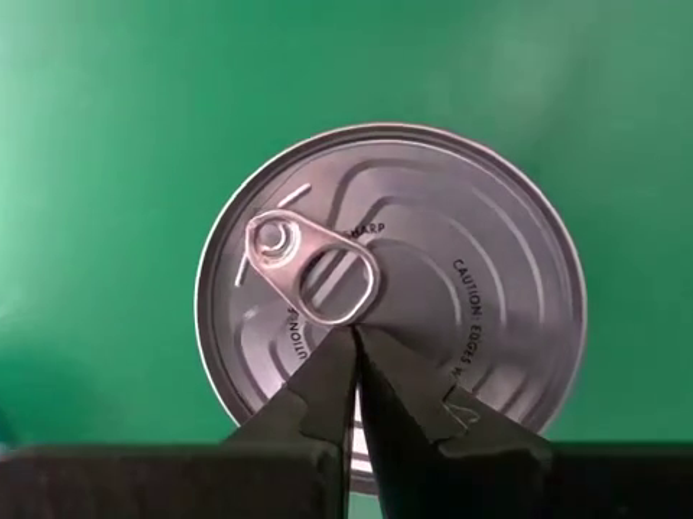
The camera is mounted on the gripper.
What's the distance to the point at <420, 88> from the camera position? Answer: It's roughly 124 millimeters from the lens.
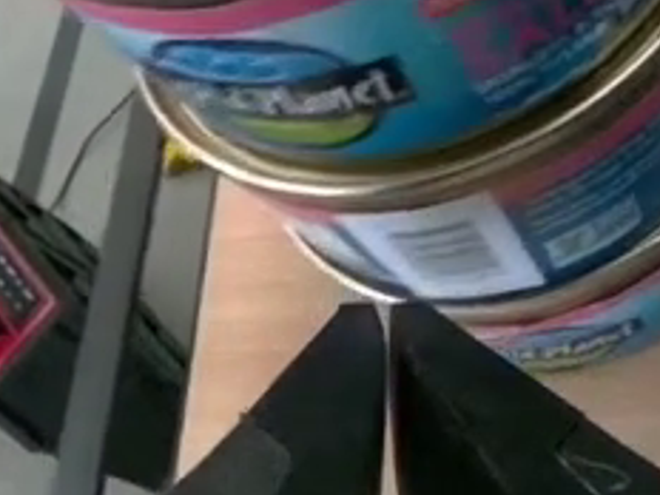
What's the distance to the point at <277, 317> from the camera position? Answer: It's roughly 203 millimeters from the lens.
